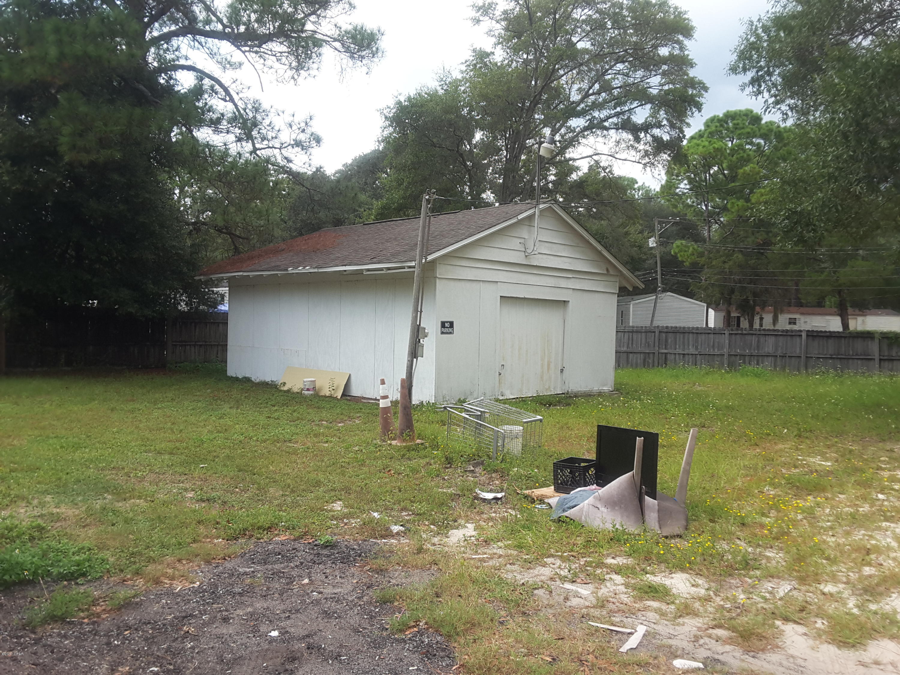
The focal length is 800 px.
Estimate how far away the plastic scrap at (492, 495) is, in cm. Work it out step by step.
Edges: (475, 493), (504, 496)
True span ≈ 28.0 cm
Apparent span = √((504 - 475)² + (496 - 493)²) = 29 px
Depth = focal length × true span / apparent span = 800 × 28.0 / 29 = 772.4 cm
